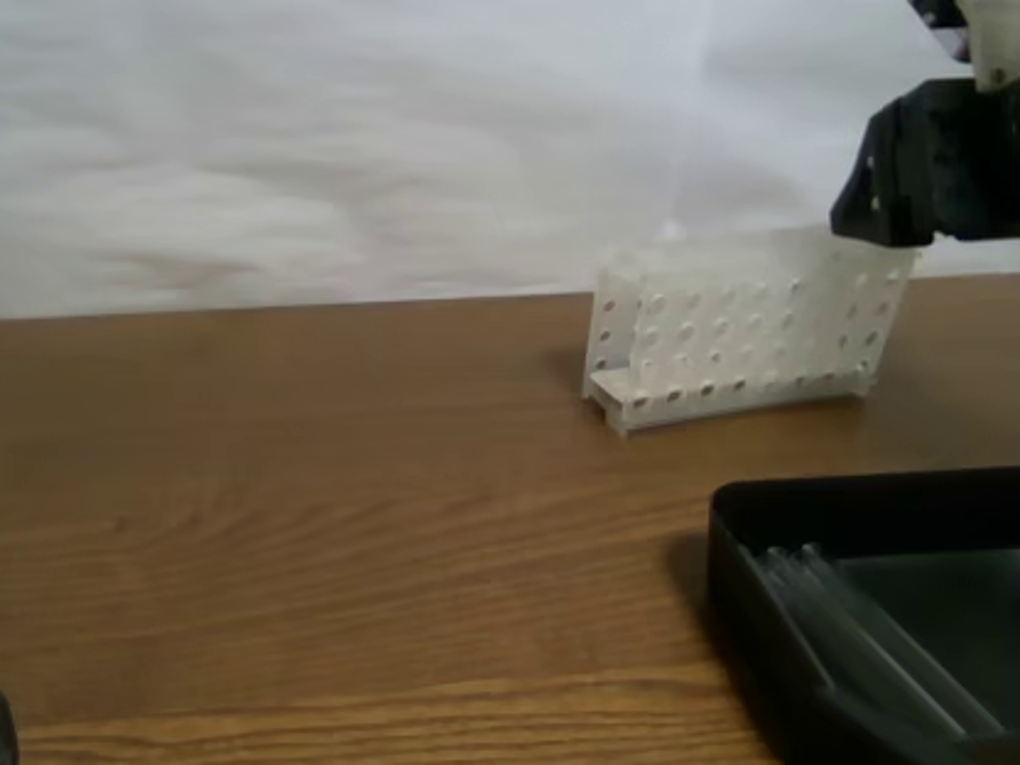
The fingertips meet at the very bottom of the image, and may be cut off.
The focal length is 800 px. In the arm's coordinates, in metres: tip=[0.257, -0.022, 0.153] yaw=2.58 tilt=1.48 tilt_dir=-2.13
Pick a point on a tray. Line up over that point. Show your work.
Tray: pixel (1001, 611)
Where the gripper would land: below the image
Gap right in the image ~ 0.252 m
Gap up in the image ~ 0.195 m
Image right, in the arm's axes = (cos(yaw), sin(yaw)) = (cos(2.58), sin(2.58)) = (-0.846, 0.533)
Image up, in the arm's axes = (-sin(yaw), cos(yaw)) = (-0.533, -0.846)
Move = gap right * image right + gap up * image up = 0.252 * (-0.846, 0.533) + 0.195 * (-0.533, -0.846) = (-0.317, -0.031) m
Goal = tip + move = (0.257, -0.022) + (-0.317, -0.031) = (-0.060, -0.053) m
Length of the move = sqrt((-0.317)**2 + (-0.031)**2) = 0.319 m
Lined up already (within 0.02 m)? 0.319 >= 0.02, so no
